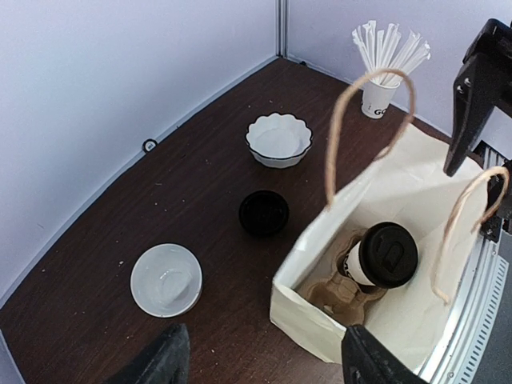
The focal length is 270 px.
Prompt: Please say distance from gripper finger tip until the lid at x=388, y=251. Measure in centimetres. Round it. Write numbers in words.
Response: Twenty-seven centimetres.

